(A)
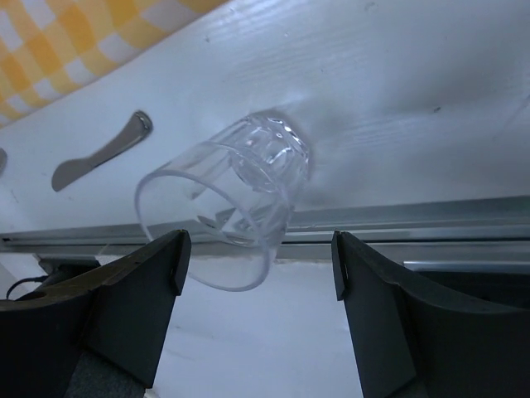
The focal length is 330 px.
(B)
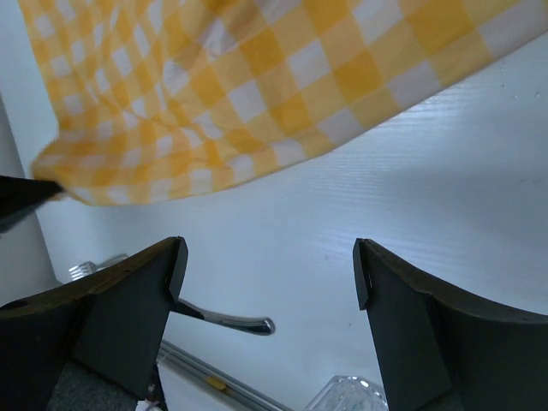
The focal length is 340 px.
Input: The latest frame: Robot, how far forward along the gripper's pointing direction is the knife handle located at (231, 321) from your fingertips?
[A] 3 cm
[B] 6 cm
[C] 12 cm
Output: [B]
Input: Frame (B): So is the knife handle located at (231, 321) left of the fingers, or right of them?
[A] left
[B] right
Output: [A]
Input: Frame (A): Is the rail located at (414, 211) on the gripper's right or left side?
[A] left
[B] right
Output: [B]
